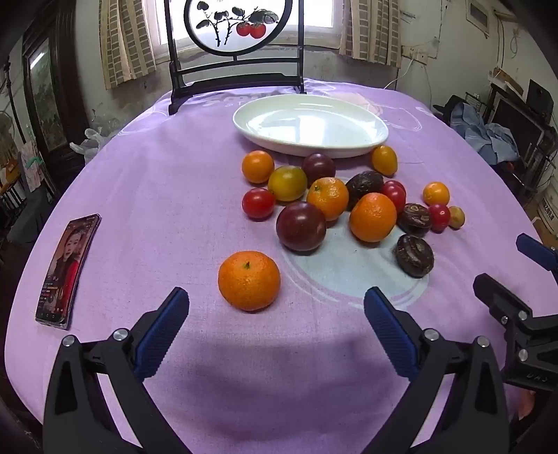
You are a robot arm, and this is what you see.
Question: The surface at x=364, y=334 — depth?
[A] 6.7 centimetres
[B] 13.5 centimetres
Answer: [B] 13.5 centimetres

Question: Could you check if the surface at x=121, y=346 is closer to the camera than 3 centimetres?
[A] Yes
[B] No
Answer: [B] No

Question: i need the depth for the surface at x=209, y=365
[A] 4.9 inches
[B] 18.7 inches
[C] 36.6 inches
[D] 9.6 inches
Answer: [A] 4.9 inches

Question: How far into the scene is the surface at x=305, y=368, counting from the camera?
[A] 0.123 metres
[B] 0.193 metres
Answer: [A] 0.123 metres

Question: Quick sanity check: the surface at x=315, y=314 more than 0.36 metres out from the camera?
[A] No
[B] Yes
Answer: [A] No

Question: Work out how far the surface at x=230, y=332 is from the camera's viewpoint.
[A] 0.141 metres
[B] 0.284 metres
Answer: [A] 0.141 metres

